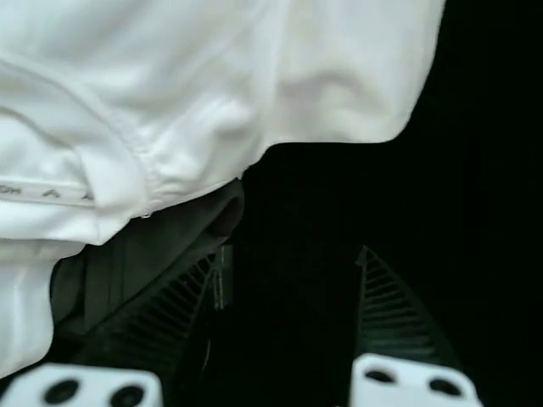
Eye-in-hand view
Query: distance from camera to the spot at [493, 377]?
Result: 0.222 meters.
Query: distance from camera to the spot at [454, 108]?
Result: 0.191 meters.
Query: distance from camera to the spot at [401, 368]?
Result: 0.077 meters.
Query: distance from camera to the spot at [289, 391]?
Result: 0.234 meters.
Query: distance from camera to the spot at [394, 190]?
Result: 0.205 meters.
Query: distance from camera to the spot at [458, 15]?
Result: 0.180 meters.
